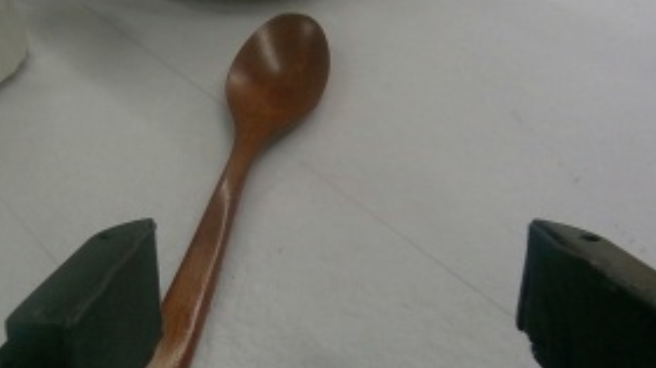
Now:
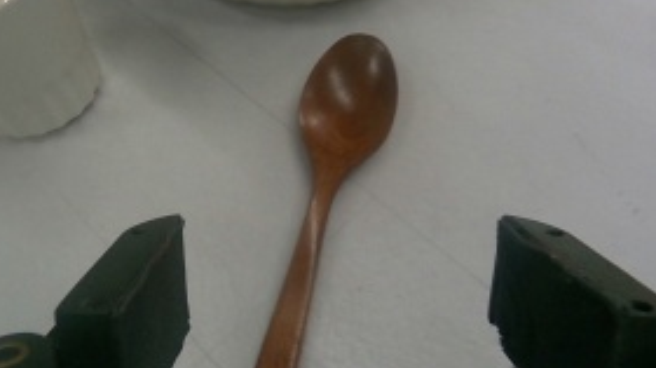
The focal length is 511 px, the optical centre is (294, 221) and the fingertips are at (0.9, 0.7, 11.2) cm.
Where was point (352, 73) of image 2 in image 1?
[283, 48]
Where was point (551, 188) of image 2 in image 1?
[489, 157]
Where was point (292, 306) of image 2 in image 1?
[200, 260]
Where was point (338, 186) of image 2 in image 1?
[262, 150]
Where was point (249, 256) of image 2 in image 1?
[161, 217]
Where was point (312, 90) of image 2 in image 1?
[242, 62]
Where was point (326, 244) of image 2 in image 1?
[245, 206]
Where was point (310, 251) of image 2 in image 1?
[223, 209]
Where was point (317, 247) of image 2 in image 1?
[231, 205]
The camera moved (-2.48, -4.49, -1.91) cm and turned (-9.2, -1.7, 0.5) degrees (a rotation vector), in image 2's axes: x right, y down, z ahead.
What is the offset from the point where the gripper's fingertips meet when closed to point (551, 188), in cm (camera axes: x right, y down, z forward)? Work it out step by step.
In image 1: (489, 157)
Lens distortion: small
Corrected for the turn = (489, 157) rotated by (9.2, 1.7, -0.5) degrees = (513, 68)
Parallax in y = 68 − 188 = -120 px
Pixels from centre = 68 − 221 = -153 px
Depth = (focal length × move down − pixels from centre × move ahead) / parallax = (511 × (-4.49) − (-153) × (-1.91)) / (-120) = (-2294.39 − 292.23) / (-120) = -2586.62 / (-120) = 21.6 cm
Right of the camera = (x − centre x) × depth / focal length = (551 − 294) × 21.6 / 511 = 10.9 cm
Down from the camera = (y − centre y) × depth / focal length = (188 − 221) × 21.6 / 511 = -1.4 cm
Offset = (right, down, depth) − fingertips = (10.9, -1.4, 21.6) − (0.9, 0.7, 11.2) = (10.0, -2.1, 10.4) cm
Would the fingertips close on that exact spot? no
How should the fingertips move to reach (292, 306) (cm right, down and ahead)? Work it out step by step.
In image 1: (200, 260)
Lens distortion: small
Corrected for the turn = (200, 260) rotated by (9.2, 1.7, -0.5) degrees = (216, 179)
Parallax in y = 179 − 306 = -127 px
Pixels from centre = 179 − 221 = -42 px
Depth = (focal length × move down − pixels from centre × move ahead) / parallax = (511 × (-4.49) − (-42) × (-1.91)) / (-127) = (-2294.39 − 80.22) / (-127) = -2374.61 / (-127) = 18.7 cm
Right of the camera = (x − centre x) × depth / focal length = (292 − 294) × 18.7 / 511 = -0.1 cm
Down from the camera = (y − centre y) × depth / focal length = (306 − 221) × 18.7 / 511 = 3.1 cm
Offset = (right, down, depth) − fingertips = (-0.1, 3.1, 18.7) − (0.9, 0.7, 11.2) = (-1.0, 2.4, 7.5) cm
Would the fingertips close on that exact spot? no
